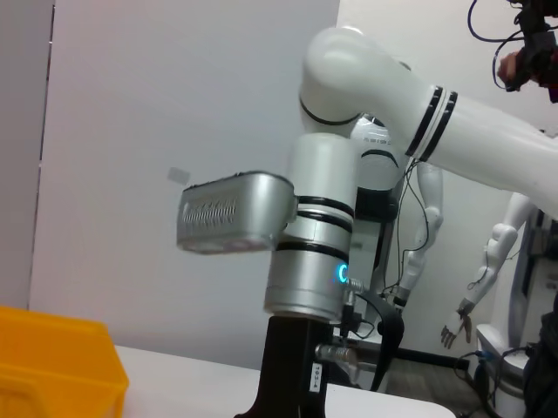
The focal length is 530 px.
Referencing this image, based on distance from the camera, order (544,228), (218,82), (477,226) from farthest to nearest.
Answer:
1. (477,226)
2. (544,228)
3. (218,82)

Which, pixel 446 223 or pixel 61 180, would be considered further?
pixel 446 223

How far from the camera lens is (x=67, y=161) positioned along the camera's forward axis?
2.594 ft

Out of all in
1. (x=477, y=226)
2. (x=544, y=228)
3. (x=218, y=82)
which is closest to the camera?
(x=218, y=82)

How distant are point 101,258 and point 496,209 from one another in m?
2.36

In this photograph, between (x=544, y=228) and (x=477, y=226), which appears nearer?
(x=544, y=228)

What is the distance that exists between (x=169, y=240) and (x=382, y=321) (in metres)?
0.71

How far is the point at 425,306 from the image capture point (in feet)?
9.21

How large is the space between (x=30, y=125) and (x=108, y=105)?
0.359 ft

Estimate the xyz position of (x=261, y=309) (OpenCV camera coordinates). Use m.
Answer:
(-0.018, 0.155, 0.834)

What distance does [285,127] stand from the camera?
791 mm

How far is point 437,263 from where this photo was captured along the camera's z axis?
276.8 cm

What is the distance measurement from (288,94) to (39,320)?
45.1 centimetres

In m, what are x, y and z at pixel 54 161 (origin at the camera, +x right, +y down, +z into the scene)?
(-0.323, -0.074, 0.790)

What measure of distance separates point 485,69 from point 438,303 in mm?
1196

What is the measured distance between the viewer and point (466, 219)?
273.0cm

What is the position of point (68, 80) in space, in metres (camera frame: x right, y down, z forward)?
(-0.295, -0.189, 0.772)

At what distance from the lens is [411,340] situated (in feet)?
9.32

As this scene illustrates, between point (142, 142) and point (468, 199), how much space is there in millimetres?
2261

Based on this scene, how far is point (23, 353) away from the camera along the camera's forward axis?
0.56m

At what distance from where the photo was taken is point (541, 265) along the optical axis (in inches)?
95.23

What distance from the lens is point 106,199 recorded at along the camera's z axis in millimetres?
802

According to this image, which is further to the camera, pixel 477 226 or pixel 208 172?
pixel 477 226
